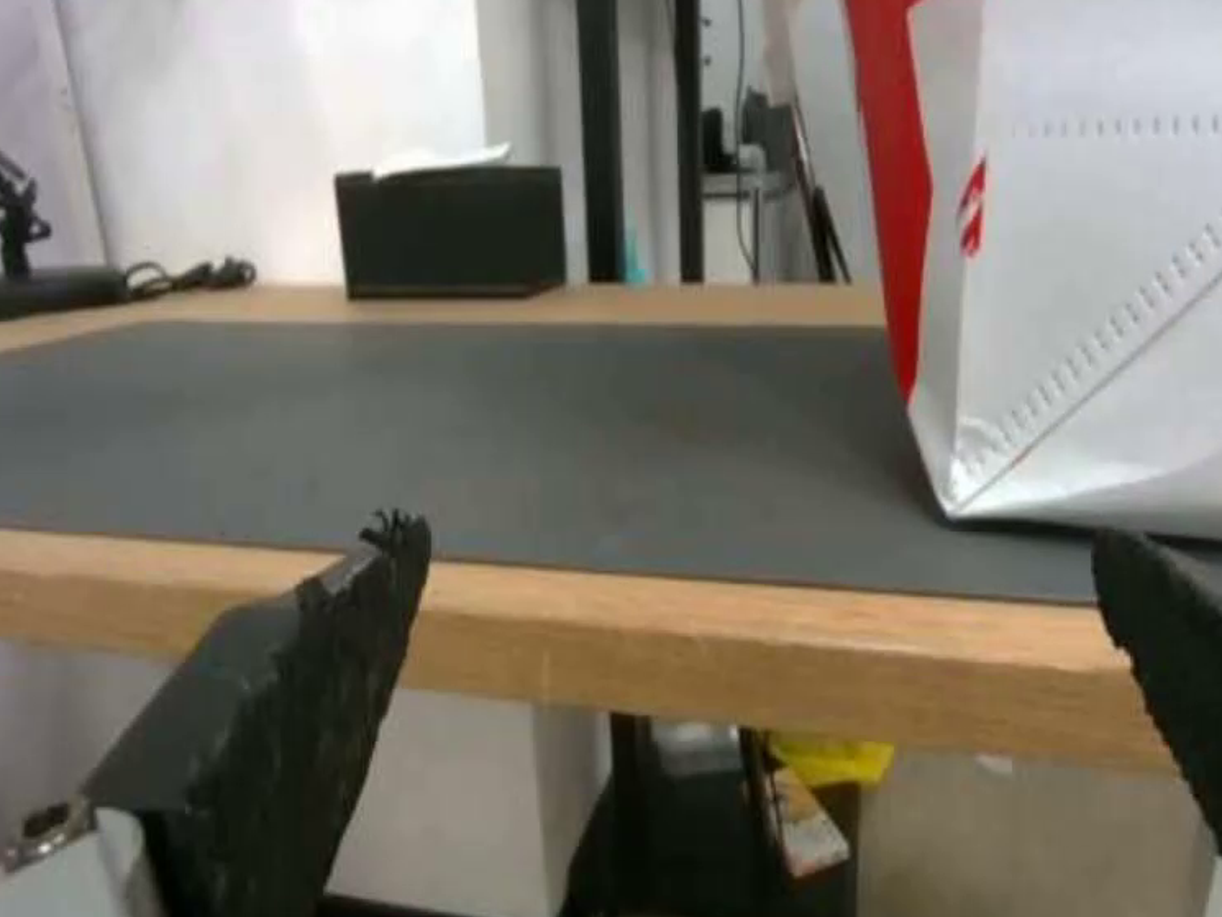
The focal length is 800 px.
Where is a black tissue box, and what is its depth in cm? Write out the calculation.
Pixel: (465, 230)
Edge pixels: (341, 239), (563, 228)
Apparent size = √((563 − 341)² + (239 − 228)²) = 222 px
Real size ≈ 22.3 cm
Depth = focal length × real size ÷ apparent size = 800 × 22.3 ÷ 222 = 80.4 cm
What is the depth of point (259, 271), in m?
0.98
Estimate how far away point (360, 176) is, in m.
0.78
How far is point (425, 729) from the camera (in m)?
1.17
